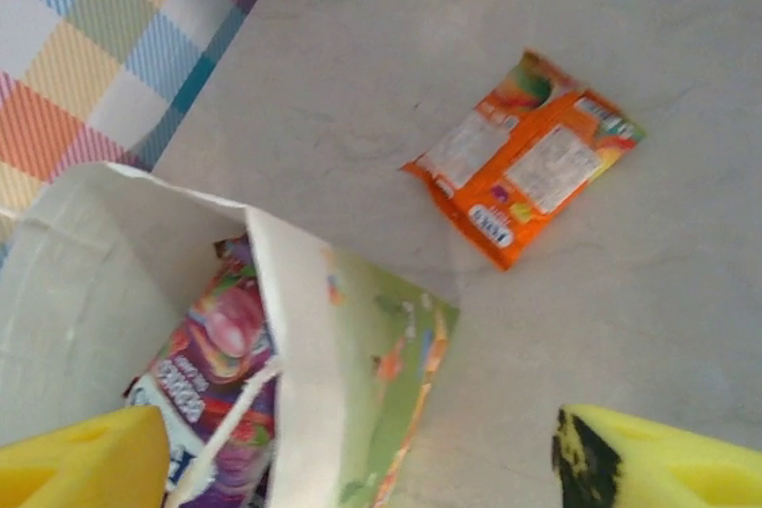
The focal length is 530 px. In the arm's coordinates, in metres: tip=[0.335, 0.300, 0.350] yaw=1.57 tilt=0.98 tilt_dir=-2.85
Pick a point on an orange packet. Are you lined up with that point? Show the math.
Orange packet: at (527, 157)
Going straight down, the gripper lands at: (550, 478)
Gap right in the image ≈ 0.026 m (measured in the arm's xy plane; from this camera angle, the point appears left of the landing spot)
Gap up in the image ≈ 0.234 m
Image right, in the arm's axes = (cos(yaw), sin(yaw)) = (cos(1.57), sin(1.57)) = (0.001, 1.000)
Image up, in the arm's axes = (-sin(yaw), cos(yaw)) = (-1.000, 0.001)
Move = gap right × image right + gap up × image up = 0.026 × (0.001, 1.000) + 0.234 × (-1.000, 0.001) = (-0.234, 0.026) m
New position = tip + move = (0.335, 0.300) + (-0.234, 0.026) = (0.101, 0.326) m
Distance to move = √((-0.234)² + 0.026²) = 0.235 m
Lined up (within 0.02 m)? 0.235 ≥ 0.02, so no
